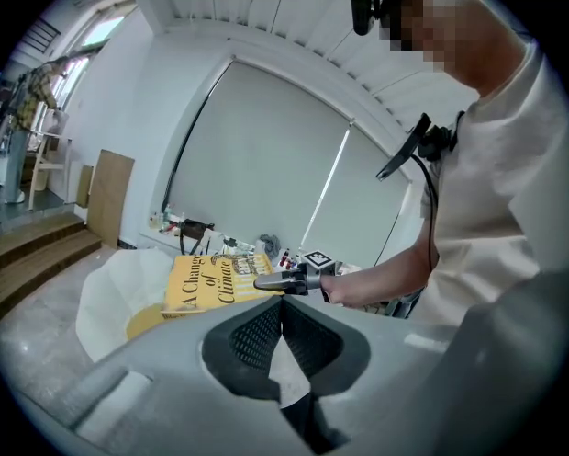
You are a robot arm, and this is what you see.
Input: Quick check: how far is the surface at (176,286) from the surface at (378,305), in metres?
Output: 2.27 m
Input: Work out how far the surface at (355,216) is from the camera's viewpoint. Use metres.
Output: 1.88 m
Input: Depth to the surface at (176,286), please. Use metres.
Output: 0.23 m
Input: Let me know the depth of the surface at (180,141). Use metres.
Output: 1.14 m
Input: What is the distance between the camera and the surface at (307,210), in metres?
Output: 1.70 m
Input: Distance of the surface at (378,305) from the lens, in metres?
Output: 1.58 m
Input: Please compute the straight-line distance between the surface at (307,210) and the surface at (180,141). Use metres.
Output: 1.67 m
